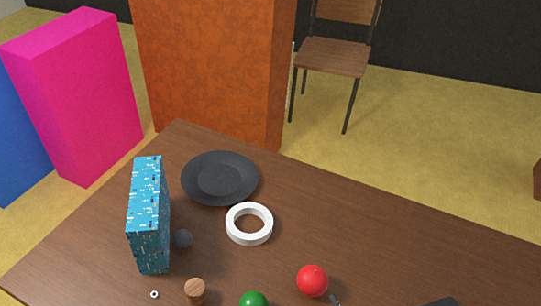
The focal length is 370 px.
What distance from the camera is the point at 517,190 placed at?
2.30 m

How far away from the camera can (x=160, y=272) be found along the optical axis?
0.75 meters

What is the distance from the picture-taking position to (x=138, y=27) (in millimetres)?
1992

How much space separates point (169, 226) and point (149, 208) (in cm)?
16.0

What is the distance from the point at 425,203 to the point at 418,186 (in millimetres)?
134

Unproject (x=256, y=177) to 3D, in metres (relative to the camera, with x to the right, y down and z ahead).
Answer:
(-0.041, 0.064, 0.967)

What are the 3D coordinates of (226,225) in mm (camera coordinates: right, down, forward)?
(-103, 167, 833)

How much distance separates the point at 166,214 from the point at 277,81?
4.244ft

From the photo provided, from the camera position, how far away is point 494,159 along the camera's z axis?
8.183 ft

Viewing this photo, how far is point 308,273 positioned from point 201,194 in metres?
0.34

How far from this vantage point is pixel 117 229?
2.721 ft

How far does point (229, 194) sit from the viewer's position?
0.93m

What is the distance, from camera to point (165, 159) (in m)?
1.02

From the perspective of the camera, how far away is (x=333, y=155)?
2.43 meters

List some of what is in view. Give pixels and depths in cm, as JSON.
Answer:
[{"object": "ball", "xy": [182, 238], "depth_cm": 78.0}, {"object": "box", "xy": [149, 215], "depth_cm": 67.6}]
